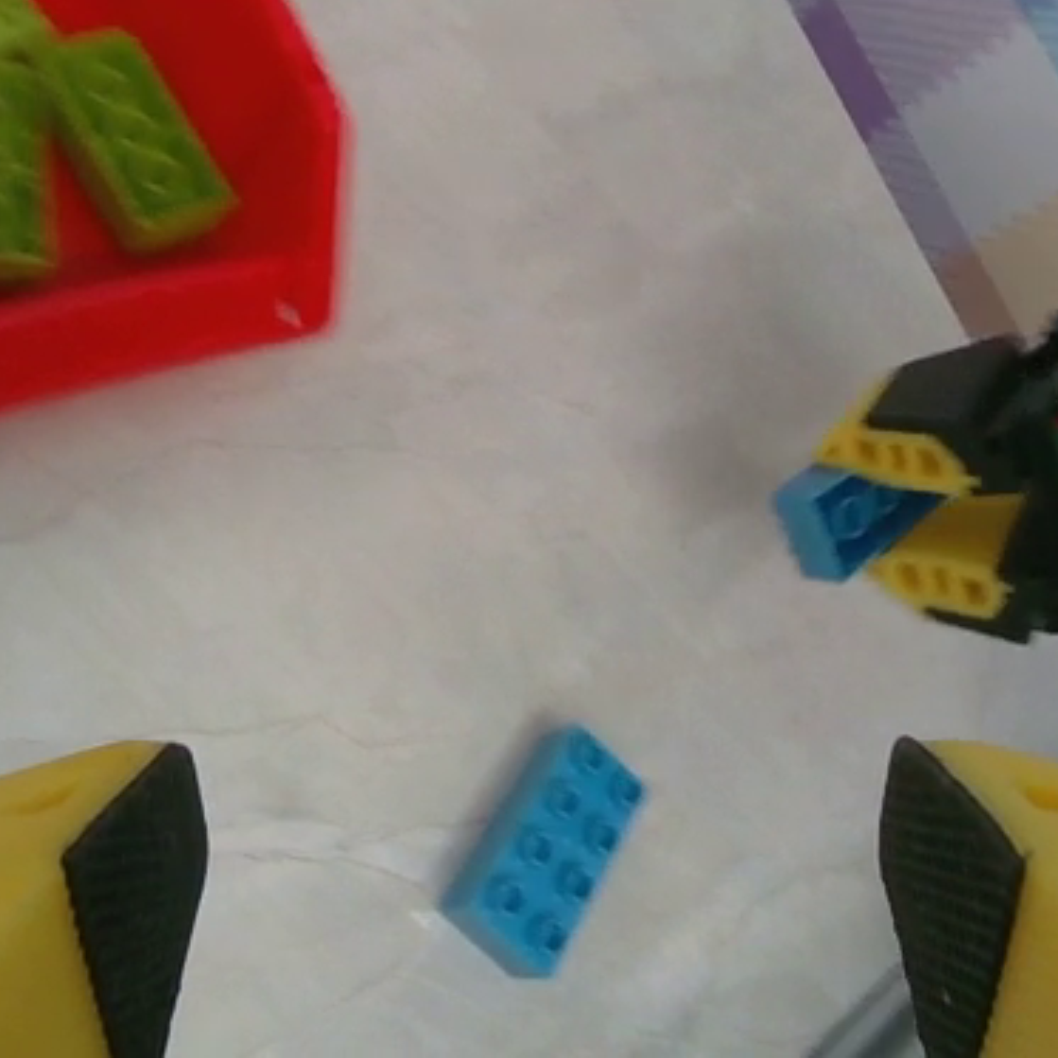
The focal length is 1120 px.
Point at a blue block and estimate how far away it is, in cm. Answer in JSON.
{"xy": [860, 514], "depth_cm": 36.3}
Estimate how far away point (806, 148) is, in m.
0.561
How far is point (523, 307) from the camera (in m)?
0.415
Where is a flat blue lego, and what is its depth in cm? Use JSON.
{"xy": [546, 846], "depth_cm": 31.1}
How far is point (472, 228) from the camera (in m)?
0.418
